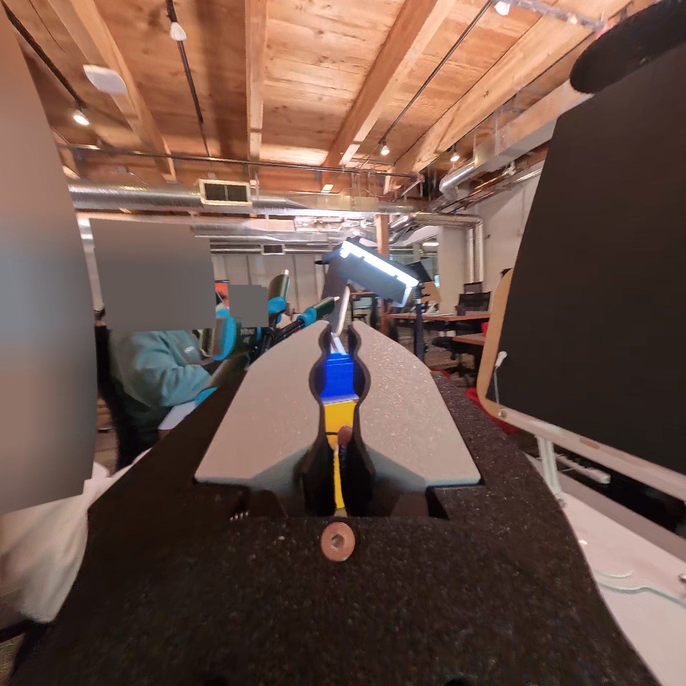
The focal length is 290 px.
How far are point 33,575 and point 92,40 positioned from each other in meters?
3.455

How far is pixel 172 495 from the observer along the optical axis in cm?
6.0

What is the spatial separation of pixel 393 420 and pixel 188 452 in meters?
0.052

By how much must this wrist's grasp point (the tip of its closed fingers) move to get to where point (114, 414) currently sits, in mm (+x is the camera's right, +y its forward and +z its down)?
(-782, 844, 256)

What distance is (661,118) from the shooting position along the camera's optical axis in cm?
31.1

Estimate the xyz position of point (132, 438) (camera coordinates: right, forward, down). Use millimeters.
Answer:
(-728, 996, 330)

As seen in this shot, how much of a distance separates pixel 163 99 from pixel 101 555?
4.674 m

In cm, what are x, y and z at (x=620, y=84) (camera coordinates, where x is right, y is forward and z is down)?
(34.8, 36.0, -32.4)

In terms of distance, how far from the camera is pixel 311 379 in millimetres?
92

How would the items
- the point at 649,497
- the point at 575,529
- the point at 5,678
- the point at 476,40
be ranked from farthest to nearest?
the point at 476,40 > the point at 649,497 > the point at 575,529 > the point at 5,678

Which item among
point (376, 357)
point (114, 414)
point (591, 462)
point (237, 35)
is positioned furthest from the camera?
point (237, 35)

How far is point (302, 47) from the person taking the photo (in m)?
2.714

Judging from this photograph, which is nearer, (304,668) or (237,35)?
(304,668)

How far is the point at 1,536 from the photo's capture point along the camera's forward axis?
286mm

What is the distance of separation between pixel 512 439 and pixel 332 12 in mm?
3715

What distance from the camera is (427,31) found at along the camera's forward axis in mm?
2221

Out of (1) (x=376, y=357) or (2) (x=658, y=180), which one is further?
(2) (x=658, y=180)

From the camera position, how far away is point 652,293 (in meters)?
0.287

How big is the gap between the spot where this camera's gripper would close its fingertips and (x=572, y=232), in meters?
0.397

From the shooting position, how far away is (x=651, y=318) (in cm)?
28.4

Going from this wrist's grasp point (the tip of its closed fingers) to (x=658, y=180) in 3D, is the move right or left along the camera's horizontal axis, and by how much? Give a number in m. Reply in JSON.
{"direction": "right", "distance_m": 0.332}

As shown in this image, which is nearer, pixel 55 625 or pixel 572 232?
pixel 55 625

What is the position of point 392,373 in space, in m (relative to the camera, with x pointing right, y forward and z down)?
(0.016, 0.095, 0.010)

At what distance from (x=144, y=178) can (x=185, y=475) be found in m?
5.938

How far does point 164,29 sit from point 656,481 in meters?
3.988

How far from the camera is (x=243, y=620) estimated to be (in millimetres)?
41

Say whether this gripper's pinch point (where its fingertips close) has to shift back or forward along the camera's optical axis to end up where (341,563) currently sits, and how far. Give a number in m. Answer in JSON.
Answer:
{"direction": "back", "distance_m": 0.097}
